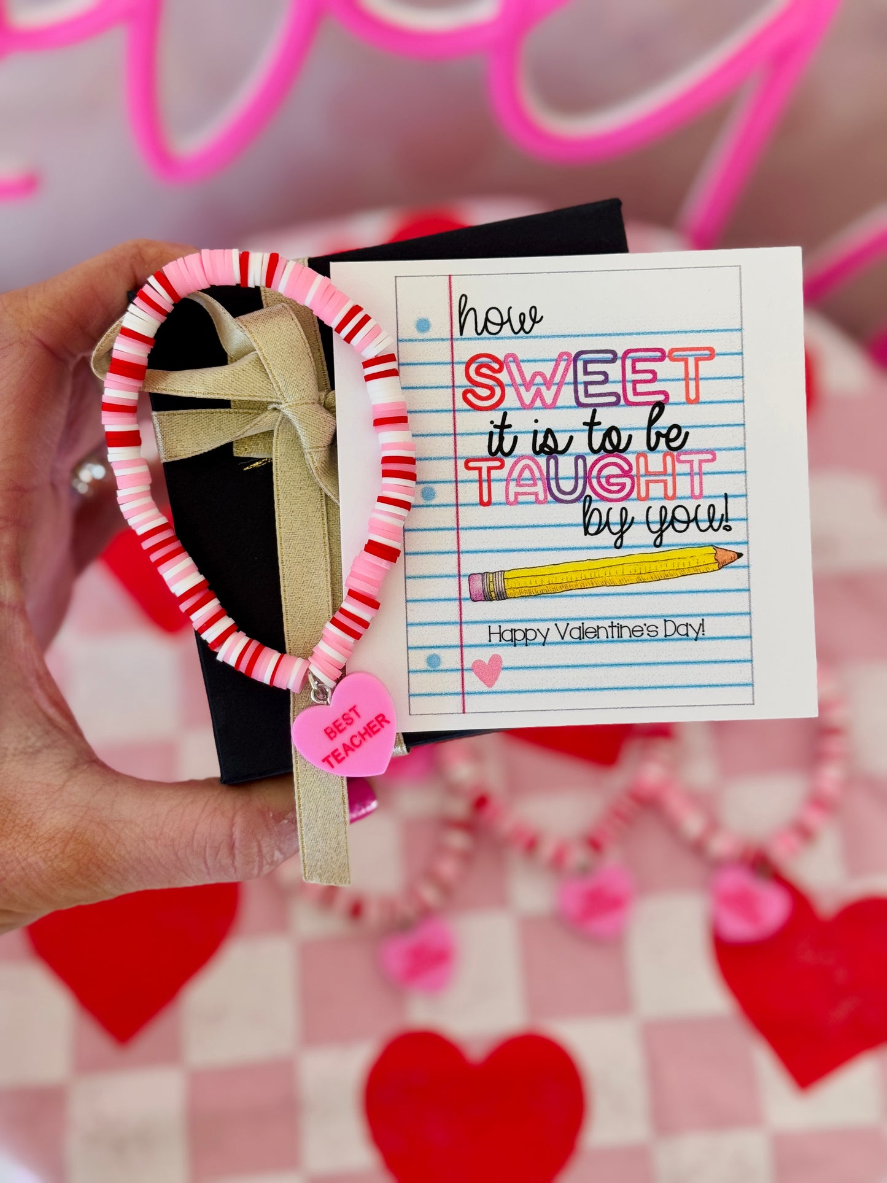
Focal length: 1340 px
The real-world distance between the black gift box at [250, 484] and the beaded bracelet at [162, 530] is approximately 16 millimetres.
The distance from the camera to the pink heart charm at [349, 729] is 216 millimetres.
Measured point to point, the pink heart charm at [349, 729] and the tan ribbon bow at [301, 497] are 39 millimetres apart.
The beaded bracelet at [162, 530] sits 219 millimetres from the camera.
